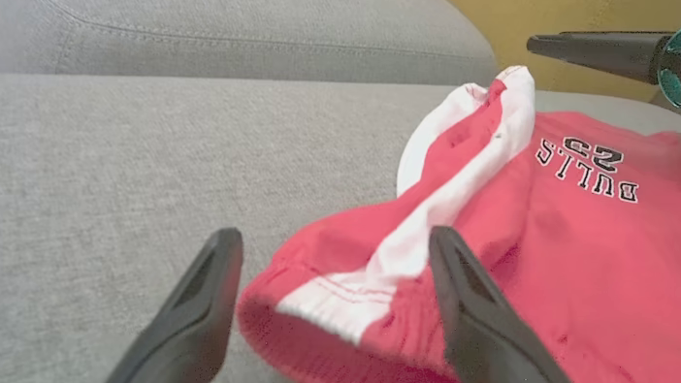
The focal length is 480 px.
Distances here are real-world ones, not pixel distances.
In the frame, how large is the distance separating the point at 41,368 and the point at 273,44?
36.3 cm

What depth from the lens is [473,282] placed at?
87 millimetres

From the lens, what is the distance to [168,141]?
0.208 meters

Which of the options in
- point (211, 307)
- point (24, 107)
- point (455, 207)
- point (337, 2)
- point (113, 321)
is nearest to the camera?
point (211, 307)

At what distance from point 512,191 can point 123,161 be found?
0.153 meters

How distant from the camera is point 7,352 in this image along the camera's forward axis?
4.62 inches

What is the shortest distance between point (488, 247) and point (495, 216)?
18 mm

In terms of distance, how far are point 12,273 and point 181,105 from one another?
0.124 m

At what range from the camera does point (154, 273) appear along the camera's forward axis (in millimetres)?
149

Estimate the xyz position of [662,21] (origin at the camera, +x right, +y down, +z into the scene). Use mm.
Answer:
(416, -220, 613)

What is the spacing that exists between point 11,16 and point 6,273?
0.352 meters

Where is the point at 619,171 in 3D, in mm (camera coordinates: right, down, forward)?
(157, -11, 266)

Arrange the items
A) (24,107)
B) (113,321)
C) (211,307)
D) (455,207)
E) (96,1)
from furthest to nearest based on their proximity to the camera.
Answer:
(96,1) → (24,107) → (455,207) → (113,321) → (211,307)

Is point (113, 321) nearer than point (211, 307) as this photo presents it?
No

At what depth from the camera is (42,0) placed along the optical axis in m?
0.371

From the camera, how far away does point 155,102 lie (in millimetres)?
232

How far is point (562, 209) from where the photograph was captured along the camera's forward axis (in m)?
0.224

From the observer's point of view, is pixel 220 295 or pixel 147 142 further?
pixel 147 142

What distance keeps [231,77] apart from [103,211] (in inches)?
10.74

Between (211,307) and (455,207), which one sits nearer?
(211,307)

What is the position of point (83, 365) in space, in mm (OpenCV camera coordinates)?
(-67, 46, 121)

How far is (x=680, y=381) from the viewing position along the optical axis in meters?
0.117

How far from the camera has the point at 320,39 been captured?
1.509 feet
